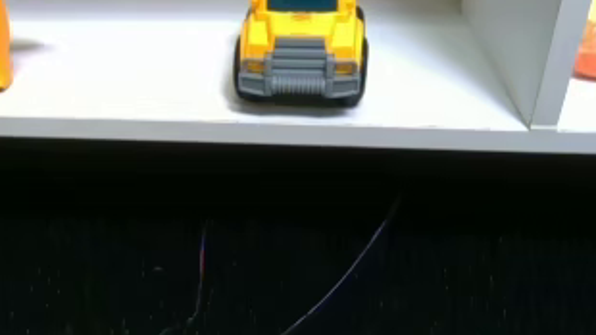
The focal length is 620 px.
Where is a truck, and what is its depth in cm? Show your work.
Pixel: (300, 22)
Edges: (248, 11), (363, 18)
Apparent size = √((363 − 248)² + (18 − 11)²) = 115 px
Physical size ≈ 5.4 cm
Depth = focal length × physical size / apparent size = 620 × 5.4 / 115 = 29.1 cm
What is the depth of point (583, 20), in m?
0.270
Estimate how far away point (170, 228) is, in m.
0.381
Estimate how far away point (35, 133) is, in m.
0.312
